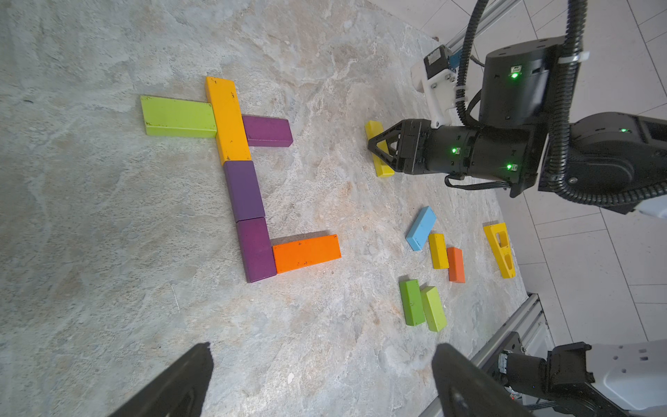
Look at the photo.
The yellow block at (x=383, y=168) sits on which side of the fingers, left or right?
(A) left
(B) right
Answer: B
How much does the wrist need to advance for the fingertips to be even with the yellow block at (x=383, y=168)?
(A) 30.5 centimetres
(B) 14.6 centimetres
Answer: A
